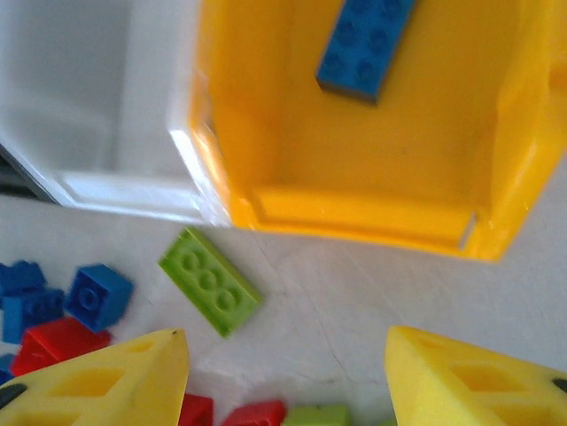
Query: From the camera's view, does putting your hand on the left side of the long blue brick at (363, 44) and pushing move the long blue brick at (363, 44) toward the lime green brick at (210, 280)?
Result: No.
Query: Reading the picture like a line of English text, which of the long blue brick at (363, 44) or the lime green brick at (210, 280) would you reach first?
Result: The lime green brick.
